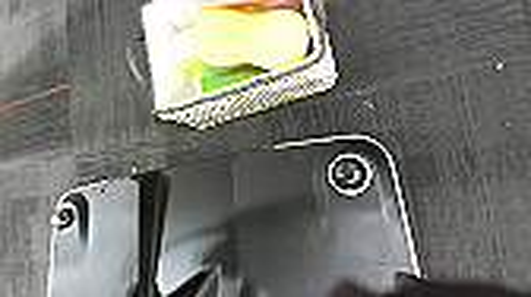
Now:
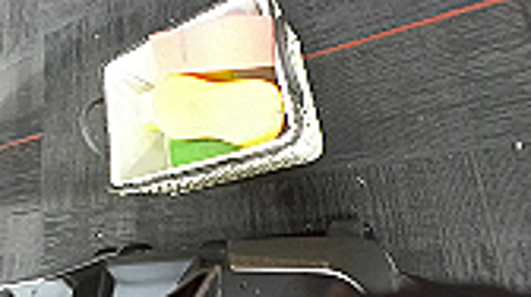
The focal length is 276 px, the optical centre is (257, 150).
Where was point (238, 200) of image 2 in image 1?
[261, 129]
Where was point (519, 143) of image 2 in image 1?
[501, 64]
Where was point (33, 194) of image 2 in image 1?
[62, 140]
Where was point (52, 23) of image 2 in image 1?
out of view
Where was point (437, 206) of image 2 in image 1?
[431, 120]
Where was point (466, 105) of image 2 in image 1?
[458, 35]
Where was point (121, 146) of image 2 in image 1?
[161, 79]
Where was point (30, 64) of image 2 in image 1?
[51, 20]
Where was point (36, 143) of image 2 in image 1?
[64, 93]
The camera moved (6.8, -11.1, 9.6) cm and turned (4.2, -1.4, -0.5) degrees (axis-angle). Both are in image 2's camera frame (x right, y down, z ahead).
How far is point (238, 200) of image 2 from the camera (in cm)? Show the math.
Same point in image 1: (261, 129)
Lens distortion: small
Without the rotation = (261, 129) rotated by (-4.2, 1.4, 0.5) degrees = (268, 149)
Shift in y = 149 - 200 = -51 px
Pixels from centre = 149 - 150 = -1 px
Depth = (focal length * move down - pixels from centre * move ahead) / shift = (276 * (-11.1) - (-1) * 9.6) / (-51) = (-3063.6 - (-9.6)) / (-51) = -3054 / (-51) = 59.9 cm
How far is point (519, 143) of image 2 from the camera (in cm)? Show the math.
Same point in image 1: (501, 64)
Lens distortion: small
Without the rotation = (501, 64) rotated by (-4.2, 1.4, 0.5) degrees = (509, 86)
Shift in y = 86 - 143 = -57 px
Pixels from centre = 86 - 150 = -64 px
Depth = (focal length * move down - pixels from centre * move ahead) / shift = (276 * (-11.1) - (-64) * 9.6) / (-57) = (-3063.6 - (-614.4)) / (-57) = -2449.2 / (-57) = 43.0 cm
